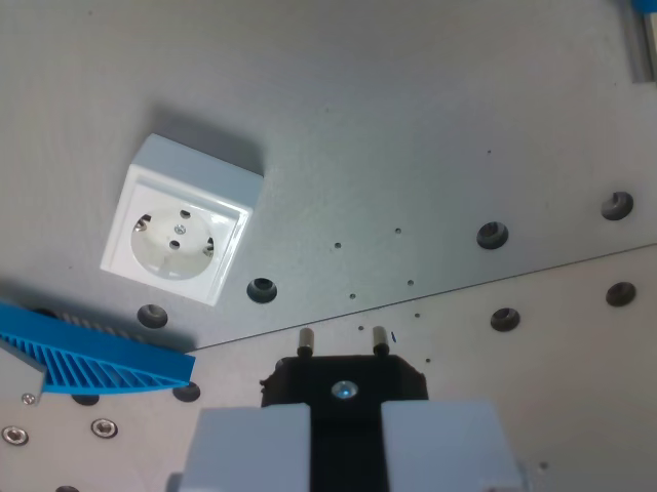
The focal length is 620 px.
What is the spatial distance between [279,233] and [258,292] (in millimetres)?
44

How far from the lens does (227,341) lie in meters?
0.393

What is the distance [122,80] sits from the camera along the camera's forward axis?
1.044ft

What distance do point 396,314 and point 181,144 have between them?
160 mm

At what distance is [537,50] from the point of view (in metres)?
0.317

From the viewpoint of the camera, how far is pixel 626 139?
1.119 feet

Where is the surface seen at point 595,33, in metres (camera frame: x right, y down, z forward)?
(0.128, -0.103, 0.315)

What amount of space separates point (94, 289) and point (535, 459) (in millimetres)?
314

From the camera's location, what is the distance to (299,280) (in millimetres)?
372

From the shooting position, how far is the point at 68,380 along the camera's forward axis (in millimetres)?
361

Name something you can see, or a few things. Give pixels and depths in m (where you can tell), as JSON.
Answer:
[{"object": "grey metal plate", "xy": [411, 144], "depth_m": 0.337}, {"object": "white socket", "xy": [183, 228], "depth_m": 0.320}, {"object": "black plug", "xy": [344, 381]}]

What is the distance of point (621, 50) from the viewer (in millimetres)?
319

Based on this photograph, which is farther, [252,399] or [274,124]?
[252,399]

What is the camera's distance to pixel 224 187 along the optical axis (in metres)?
0.310

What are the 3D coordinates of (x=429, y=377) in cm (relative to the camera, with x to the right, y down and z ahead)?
(6.2, 8.6, 40.8)

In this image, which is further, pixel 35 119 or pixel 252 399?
pixel 252 399

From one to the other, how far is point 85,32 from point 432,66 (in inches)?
6.64

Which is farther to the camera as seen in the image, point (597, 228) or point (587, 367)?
point (587, 367)
